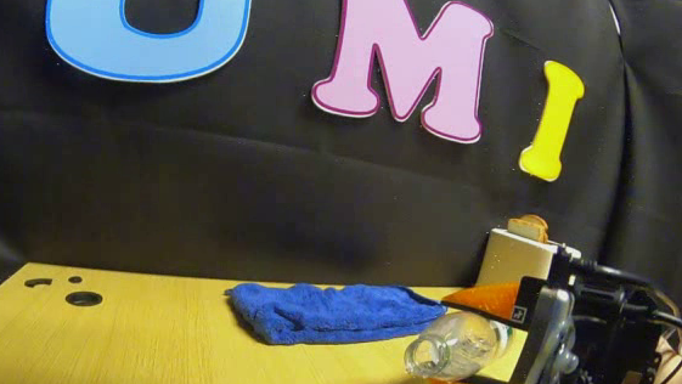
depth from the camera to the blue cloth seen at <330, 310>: 54.7 cm
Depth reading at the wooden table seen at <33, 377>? 23.6 cm
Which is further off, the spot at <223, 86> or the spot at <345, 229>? the spot at <345, 229>
